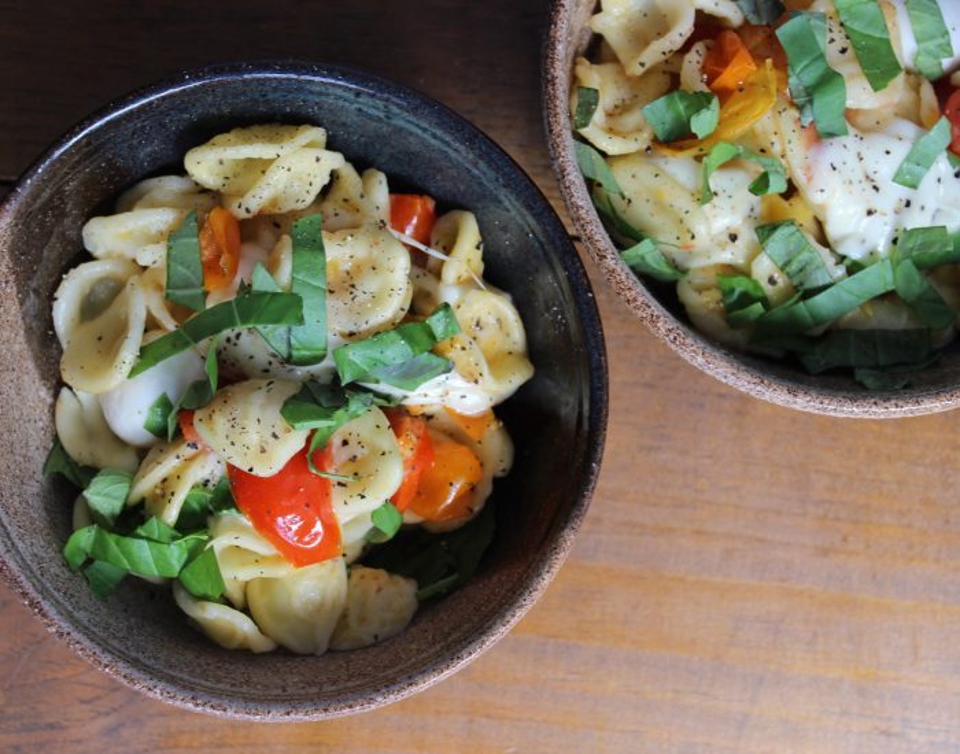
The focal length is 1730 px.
**Would you say the chopped basil at (222,321) is behind pixel (797,564), depth-wise, from the camera's view? Write 1 for yes and 0 for no.**
0

**How far away from the viewer does the tomato slice at (291,509) sit?**
That's 38.1 centimetres.

**Depth order question: does pixel (955,512) come after pixel (3,411) going away from the camera? Write 1 for yes and 0 for no.**
1

**From this vantage point, how far off is the pasta shell at (251,425)?**
37.3 centimetres or so.

